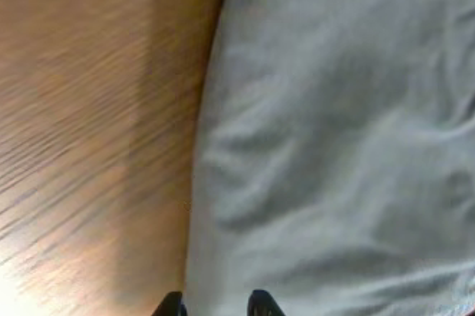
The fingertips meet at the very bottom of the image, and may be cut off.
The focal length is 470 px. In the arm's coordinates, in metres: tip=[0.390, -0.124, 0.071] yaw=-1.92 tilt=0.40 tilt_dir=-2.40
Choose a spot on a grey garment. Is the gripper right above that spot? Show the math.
Grey garment: pixel (439, 144)
Where the gripper would land: (135, 116)
Gap right in the picture ≈ 0.121 m
Gap up in the picture ≈ -0.028 m
Picture right, in the arm's axes = (cos(yaw), sin(yaw)) = (cos(-1.92), sin(-1.92)) = (-0.342, -0.940)
Picture up, in the arm's axes = (-sin(yaw), cos(yaw)) = (0.940, -0.342)
Move = gap right * picture right + gap up * picture up = 0.121 * (-0.342, -0.940) + (-0.028) * (0.940, -0.342) = (-0.068, -0.104) m
Target = tip + move = (0.390, -0.124) + (-0.068, -0.104) = (0.322, -0.228) m
Length of the move = sqrt((-0.068)^2 + (-0.104)^2) = 0.124 m
Lined up (within 0.02 m)? 0.124 >= 0.02, so no
